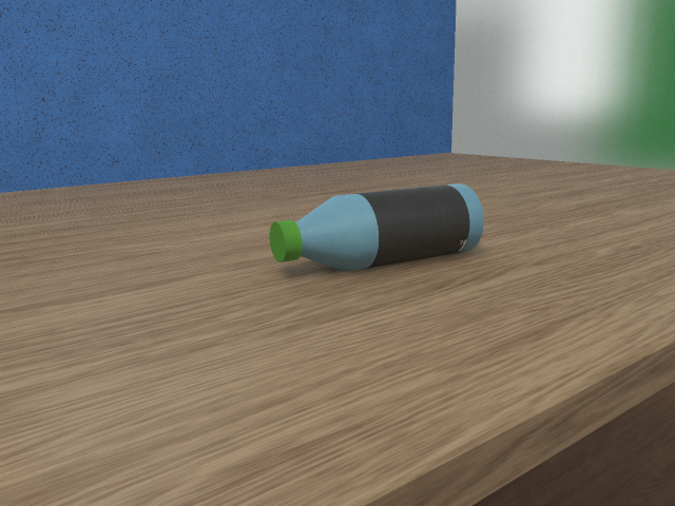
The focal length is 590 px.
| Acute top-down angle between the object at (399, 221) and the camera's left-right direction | 28° |
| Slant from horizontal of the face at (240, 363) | 0° |
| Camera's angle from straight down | 76° |
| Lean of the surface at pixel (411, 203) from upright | 47° |
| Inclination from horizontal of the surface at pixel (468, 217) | 77° |
